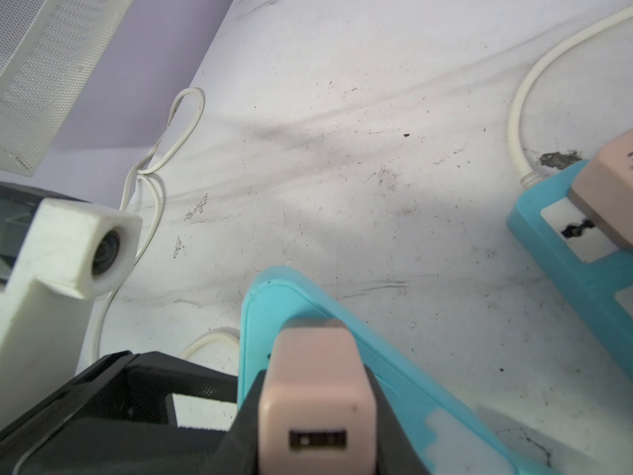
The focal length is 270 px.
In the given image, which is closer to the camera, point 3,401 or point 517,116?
point 3,401

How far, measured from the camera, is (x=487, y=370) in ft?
0.574

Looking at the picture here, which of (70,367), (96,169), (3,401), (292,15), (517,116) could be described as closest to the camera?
(3,401)

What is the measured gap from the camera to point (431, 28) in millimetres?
263

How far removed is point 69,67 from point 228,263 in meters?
0.260

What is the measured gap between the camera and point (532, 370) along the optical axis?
16.5 centimetres

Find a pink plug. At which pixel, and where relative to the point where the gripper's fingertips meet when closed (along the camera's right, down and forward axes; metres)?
[315,382], offset (0.002, -0.018, -0.036)

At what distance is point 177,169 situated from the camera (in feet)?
1.324

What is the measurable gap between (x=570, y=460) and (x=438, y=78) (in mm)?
269

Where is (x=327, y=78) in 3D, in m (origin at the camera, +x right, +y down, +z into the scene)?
(0.013, -0.175, 0.310)

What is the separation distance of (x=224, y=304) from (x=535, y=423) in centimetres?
26.1

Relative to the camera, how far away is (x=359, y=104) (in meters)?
0.279

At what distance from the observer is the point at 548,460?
153mm

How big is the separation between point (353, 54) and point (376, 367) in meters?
0.314

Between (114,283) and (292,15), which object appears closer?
(114,283)

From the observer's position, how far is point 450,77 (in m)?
0.240

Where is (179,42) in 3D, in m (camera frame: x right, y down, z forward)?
(-0.246, -0.327, 0.465)

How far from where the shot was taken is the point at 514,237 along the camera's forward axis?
18.7 cm
